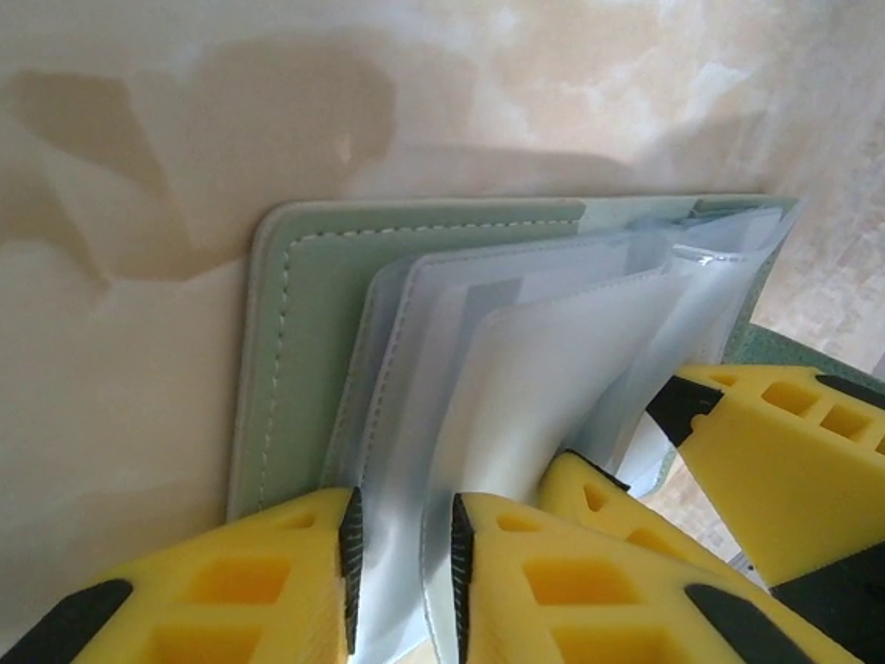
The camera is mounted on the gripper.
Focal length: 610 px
what move, relative to the hand itself, reaches the card holder at (282, 323)
Round it. Don't use digits.
=> left two centimetres; up four centimetres; back zero centimetres
